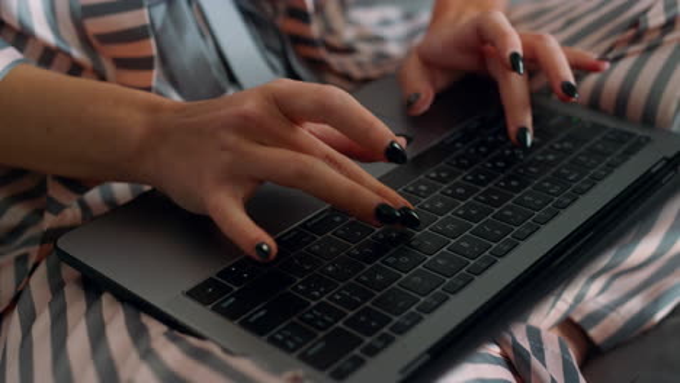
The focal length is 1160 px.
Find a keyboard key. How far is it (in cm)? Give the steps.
Location: (253, 295)
Edges: (217, 312), (289, 276)
Apparent span = √((289 - 217)² + (312 - 276)²) = 80 px
Actual span ≈ 3.6 cm
Depth = focal length × actual span / apparent span = 1160 × 3.6 / 80 = 52.2 cm
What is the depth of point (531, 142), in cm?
62.5
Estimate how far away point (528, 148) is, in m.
0.626
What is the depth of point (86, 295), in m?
0.573
